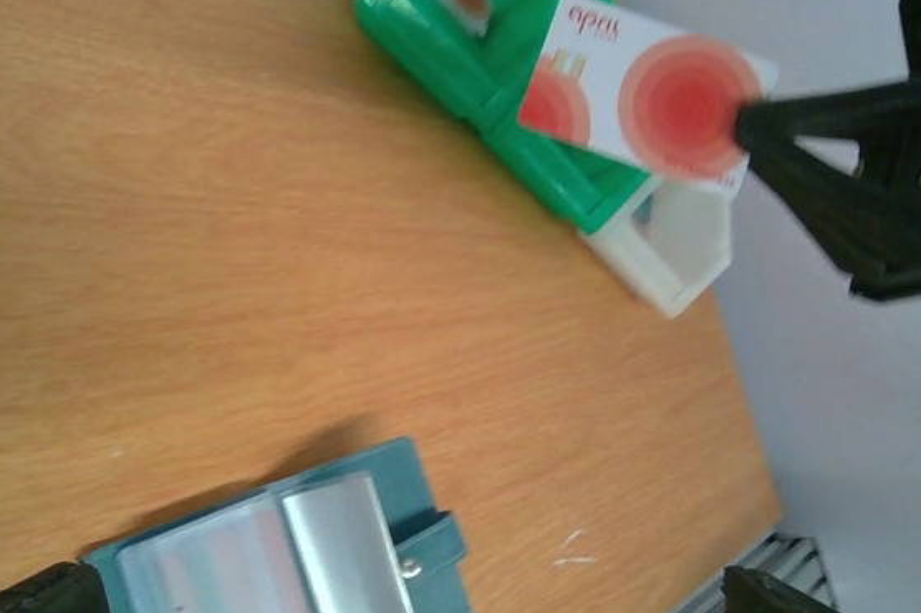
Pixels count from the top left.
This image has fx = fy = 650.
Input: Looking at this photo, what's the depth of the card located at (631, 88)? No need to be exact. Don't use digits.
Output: Twenty-three centimetres.
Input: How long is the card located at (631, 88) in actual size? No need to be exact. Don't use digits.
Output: Seven centimetres.
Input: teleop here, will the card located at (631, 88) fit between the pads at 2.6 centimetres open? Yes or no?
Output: No.
